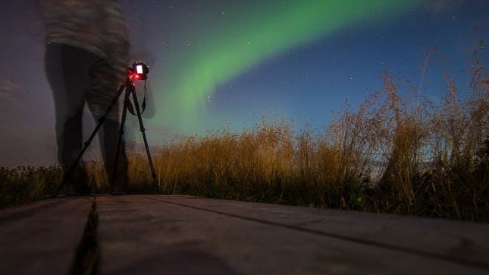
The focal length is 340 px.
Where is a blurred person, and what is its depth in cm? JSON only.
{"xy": [82, 58], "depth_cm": 222.7}
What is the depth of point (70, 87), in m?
2.17
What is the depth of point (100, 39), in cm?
232.6
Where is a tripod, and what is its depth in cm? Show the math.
Position in the image: (125, 110)
Endpoints: (60, 191), (137, 75)
Size in the image = sqrt((137 - 60)^2 + (191 - 75)^2) = 139 px
True size ≈ 99.0 cm
Distance from the camera = focal length * true size / size in the image = 340 * 99.0 / 139 = 242.2 cm
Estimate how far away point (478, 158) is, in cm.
163.8
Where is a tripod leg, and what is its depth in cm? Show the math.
Position in the image: (92, 135)
Endpoints: (57, 192), (125, 83)
Size in the image = sqrt((125 - 57)^2 + (192 - 83)^2) = 128 px
True size ≈ 87.8 cm
Distance from the camera = focal length * true size / size in the image = 340 * 87.8 / 128 = 233.2 cm
